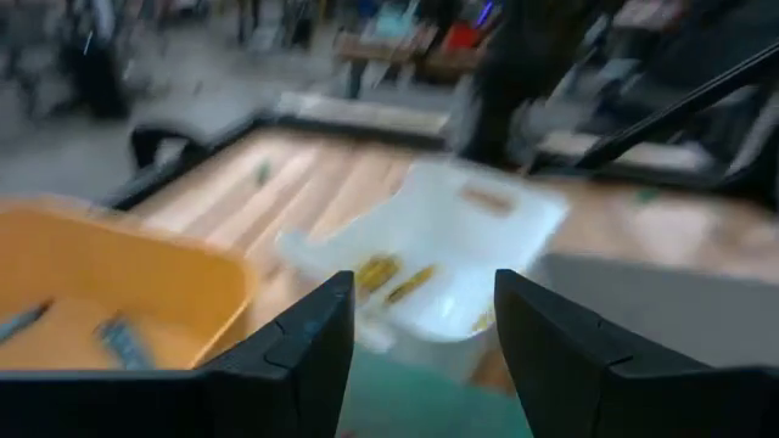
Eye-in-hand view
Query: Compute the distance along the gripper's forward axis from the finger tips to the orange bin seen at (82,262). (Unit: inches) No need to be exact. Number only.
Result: 6
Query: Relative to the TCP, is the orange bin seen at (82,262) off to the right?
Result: No
